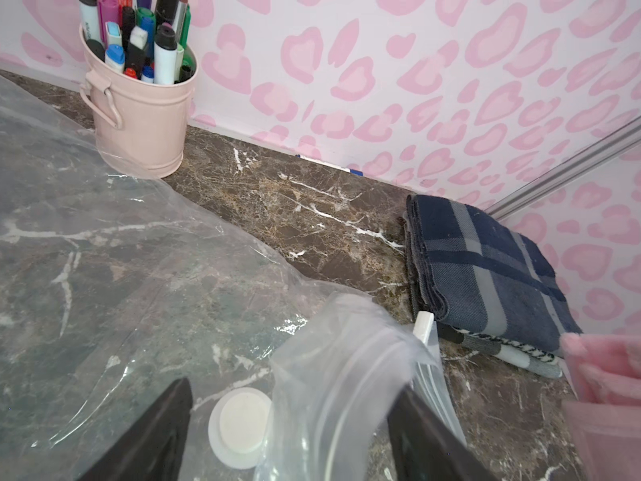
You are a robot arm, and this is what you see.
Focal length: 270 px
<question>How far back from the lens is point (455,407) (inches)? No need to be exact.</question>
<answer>It's about 15 inches away.</answer>
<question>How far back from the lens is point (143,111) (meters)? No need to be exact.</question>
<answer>I'd estimate 0.21 meters.</answer>
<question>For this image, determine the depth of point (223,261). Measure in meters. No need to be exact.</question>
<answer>It's 0.29 meters away.</answer>
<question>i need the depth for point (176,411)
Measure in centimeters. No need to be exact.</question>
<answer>That's 8 centimeters.</answer>
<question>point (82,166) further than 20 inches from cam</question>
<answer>No</answer>
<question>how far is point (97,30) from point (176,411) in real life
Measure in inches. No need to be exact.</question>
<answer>10 inches or so.</answer>
